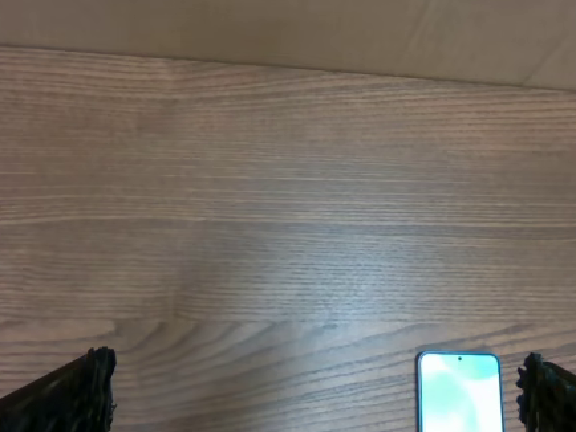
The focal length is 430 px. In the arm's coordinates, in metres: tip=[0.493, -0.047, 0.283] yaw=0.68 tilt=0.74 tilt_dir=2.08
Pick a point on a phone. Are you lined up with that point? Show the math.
Phone: pixel (459, 386)
Spot straight below the gripper: (268, 355)
Gap right in the picture ≈ 0.167 m
Gap up in the picture ≈ -0.026 m
Picture right, in the arm's axes = (cos(yaw), sin(yaw)) = (cos(0.68), sin(0.68)) = (0.778, 0.629)
Picture up, in the arm's axes = (-sin(yaw), cos(yaw)) = (-0.629, 0.778)
Move = gap right × picture right + gap up × picture up = 0.167 × (0.778, 0.629) + (-0.026) × (-0.629, 0.778) = (0.146, 0.085) m
Goal = tip + move = (0.493, -0.047) + (0.146, 0.085) = (0.639, 0.038) m
Distance to move = √(0.146² + 0.085²) = 0.169 m
Lined up (within 0.02 m)? 0.169 ≥ 0.02, so no
